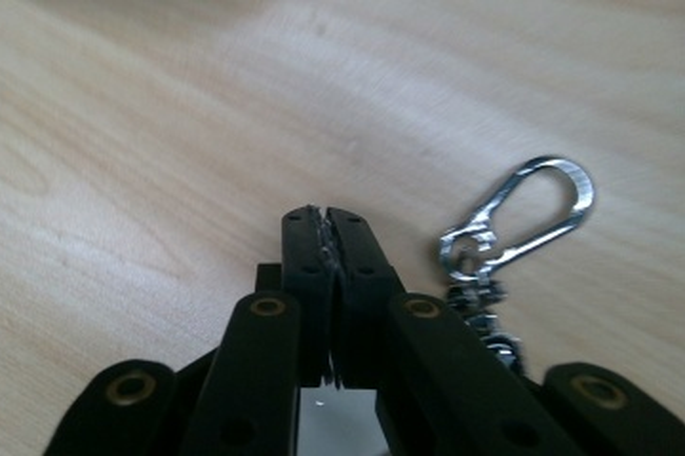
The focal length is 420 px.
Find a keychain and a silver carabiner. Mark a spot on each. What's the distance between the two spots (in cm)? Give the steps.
Keychain: at (476, 291), depth ≈ 11.3 cm
Silver carabiner: at (476, 230), depth ≈ 11.4 cm
Gap in the image plane ≈ 1.7 cm
Depth gap = 11.4 − 11.3 = 0.1 cm
Distance = √(gap in the image plane² + depth gap²) = √(1.7² + 0.1²) = 1.7 cm
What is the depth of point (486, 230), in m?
0.114
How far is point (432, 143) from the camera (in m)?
0.115
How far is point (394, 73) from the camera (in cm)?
11.6
